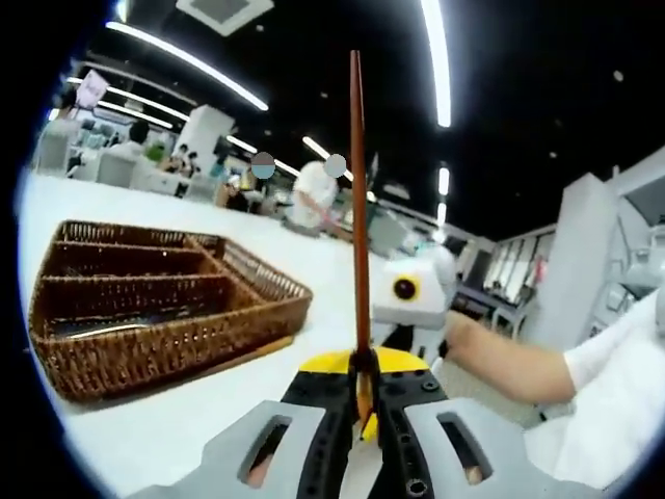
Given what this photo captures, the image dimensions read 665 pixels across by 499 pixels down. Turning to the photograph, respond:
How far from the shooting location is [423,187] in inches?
173.57

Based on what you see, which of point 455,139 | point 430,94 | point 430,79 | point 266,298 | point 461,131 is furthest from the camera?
point 455,139

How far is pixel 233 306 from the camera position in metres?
0.237

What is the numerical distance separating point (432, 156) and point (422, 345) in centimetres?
374.9

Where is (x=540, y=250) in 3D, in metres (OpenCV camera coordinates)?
(3.383, -0.117, 2.946)

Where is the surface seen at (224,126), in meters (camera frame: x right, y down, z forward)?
(-2.404, -2.407, 3.021)

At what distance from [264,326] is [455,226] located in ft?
16.681

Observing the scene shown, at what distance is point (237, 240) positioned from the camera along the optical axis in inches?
22.69

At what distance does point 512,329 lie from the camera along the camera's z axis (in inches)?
75.03

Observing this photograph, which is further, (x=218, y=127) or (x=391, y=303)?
(x=218, y=127)

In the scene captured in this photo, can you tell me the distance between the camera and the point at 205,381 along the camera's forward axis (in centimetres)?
12.9

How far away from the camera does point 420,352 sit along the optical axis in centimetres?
17.7

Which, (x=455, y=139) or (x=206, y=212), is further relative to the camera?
(x=455, y=139)

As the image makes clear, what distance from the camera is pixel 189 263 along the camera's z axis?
0.254m

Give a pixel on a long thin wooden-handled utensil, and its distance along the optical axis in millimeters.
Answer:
(357, 208), 94 millimeters

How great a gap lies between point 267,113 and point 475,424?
4.547 metres

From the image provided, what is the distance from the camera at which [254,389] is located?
15.1cm

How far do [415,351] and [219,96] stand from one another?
15.027 feet

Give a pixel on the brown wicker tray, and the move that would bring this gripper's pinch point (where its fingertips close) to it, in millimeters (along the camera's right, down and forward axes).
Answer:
(177, 338), offset (-126, 9, -13)
